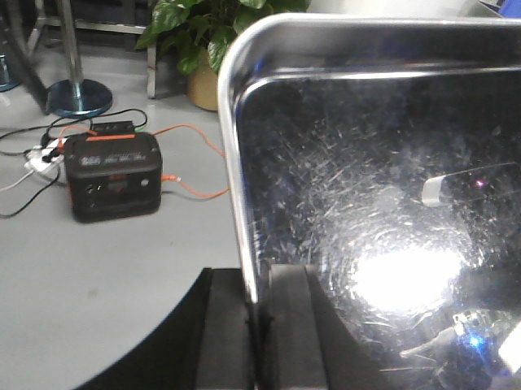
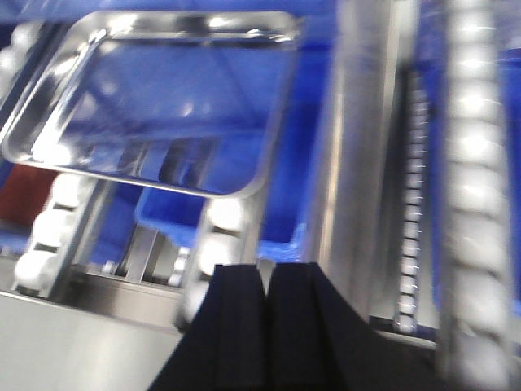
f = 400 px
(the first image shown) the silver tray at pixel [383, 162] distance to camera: 168 millimeters
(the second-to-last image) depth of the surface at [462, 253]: 181 millimeters
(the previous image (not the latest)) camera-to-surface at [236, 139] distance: 154 millimeters
